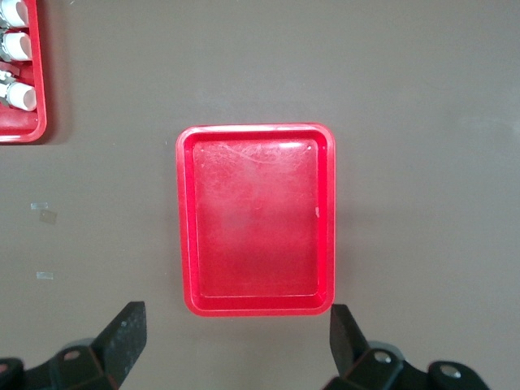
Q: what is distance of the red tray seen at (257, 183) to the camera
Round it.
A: 56 centimetres.
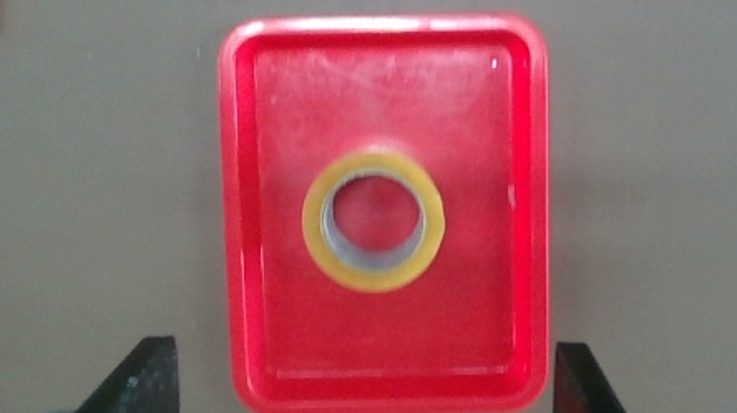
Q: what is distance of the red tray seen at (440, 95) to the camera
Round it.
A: 55 centimetres.
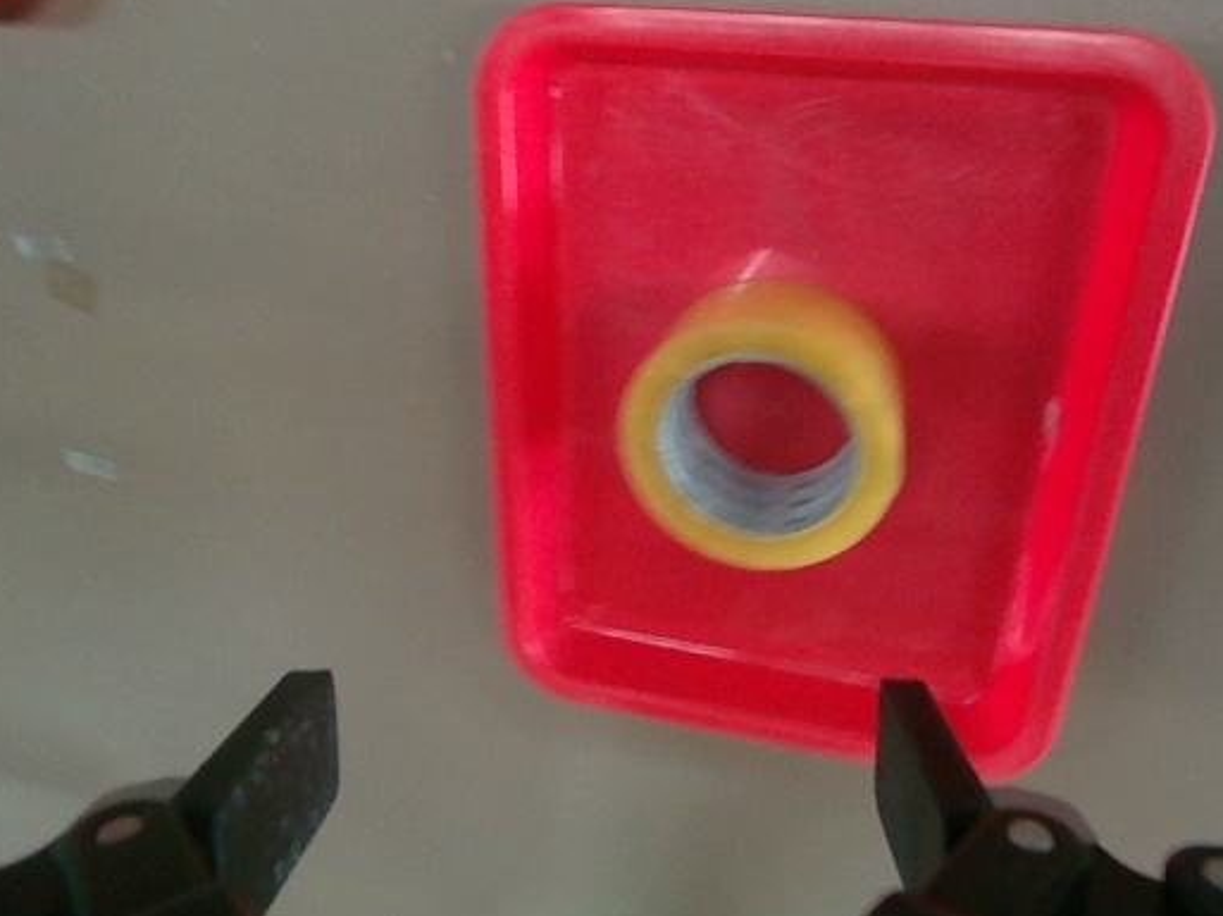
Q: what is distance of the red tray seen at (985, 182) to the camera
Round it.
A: 35 centimetres.
